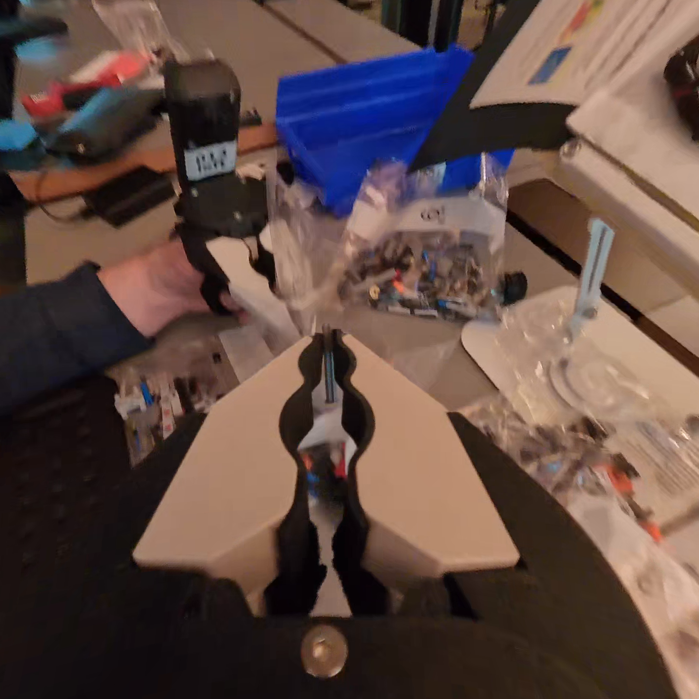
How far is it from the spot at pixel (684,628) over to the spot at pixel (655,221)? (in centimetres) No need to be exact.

The estimated distance from the spot at pixel (655,221) to the spot at pixel (684,628) is 24 cm.

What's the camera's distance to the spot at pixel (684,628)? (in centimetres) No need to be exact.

The spot at pixel (684,628) sits 24 cm from the camera.

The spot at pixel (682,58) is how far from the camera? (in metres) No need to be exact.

The depth of the spot at pixel (682,58) is 0.25 m.

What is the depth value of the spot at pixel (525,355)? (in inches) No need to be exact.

The spot at pixel (525,355) lies at roughly 16 in from the camera.

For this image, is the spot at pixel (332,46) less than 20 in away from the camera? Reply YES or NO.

NO

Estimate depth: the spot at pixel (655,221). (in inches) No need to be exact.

The range from the camera to the spot at pixel (655,221) is 9 in.

